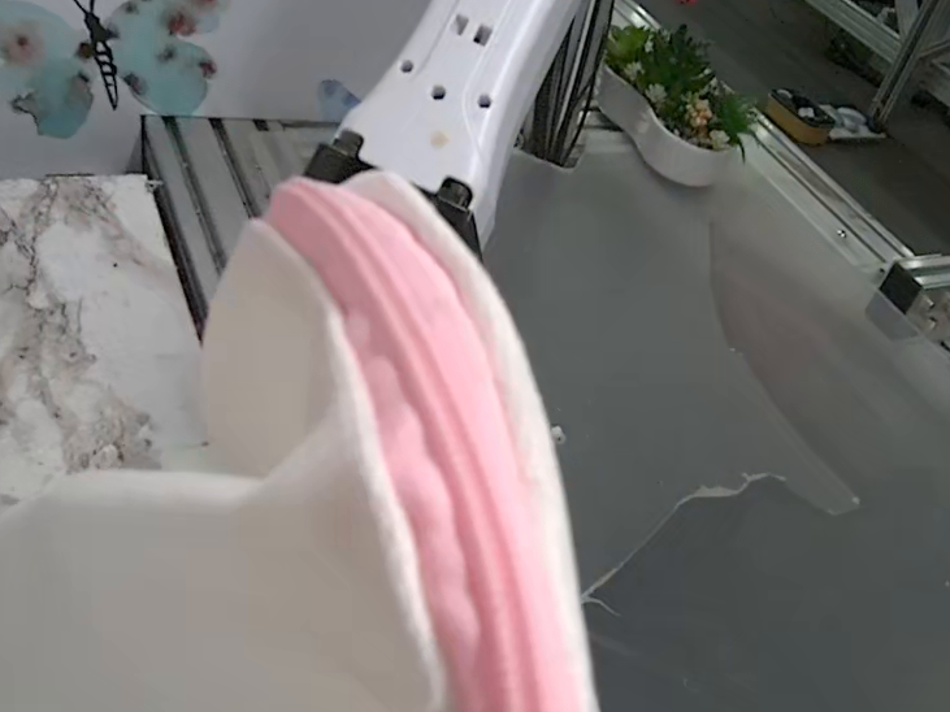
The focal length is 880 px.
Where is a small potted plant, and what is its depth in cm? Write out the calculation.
Position in the image: (685, 116)
Edge pixels: (630, 136), (710, 66)
Size in the image = √((710 − 630)² + (136 − 66)²) = 106 px
Actual size ≈ 9.1 cm
Depth = focal length × actual size / size in the image = 880 × 9.1 / 106 = 75.5 cm
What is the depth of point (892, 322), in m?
0.698
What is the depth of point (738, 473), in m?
0.518
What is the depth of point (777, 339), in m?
0.635
